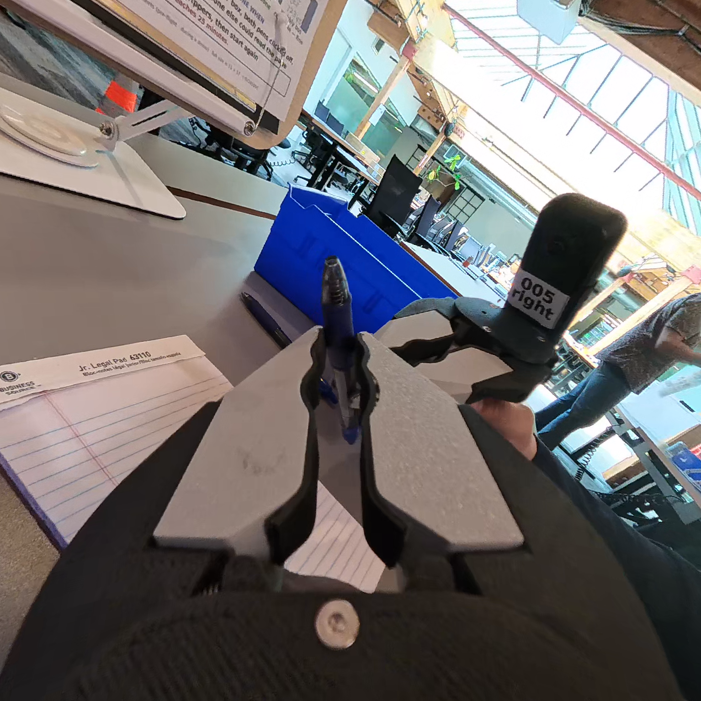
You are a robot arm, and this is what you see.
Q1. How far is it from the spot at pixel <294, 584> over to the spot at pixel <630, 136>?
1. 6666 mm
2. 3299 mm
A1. 1

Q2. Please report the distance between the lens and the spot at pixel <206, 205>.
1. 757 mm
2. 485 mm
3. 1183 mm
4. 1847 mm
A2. 2

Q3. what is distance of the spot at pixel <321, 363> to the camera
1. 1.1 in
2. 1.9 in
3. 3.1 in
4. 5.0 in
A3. 4

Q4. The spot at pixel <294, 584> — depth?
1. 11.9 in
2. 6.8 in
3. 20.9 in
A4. 2

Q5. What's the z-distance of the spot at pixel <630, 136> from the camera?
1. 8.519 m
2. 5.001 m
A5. 2

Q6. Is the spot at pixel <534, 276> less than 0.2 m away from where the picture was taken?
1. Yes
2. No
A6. 2

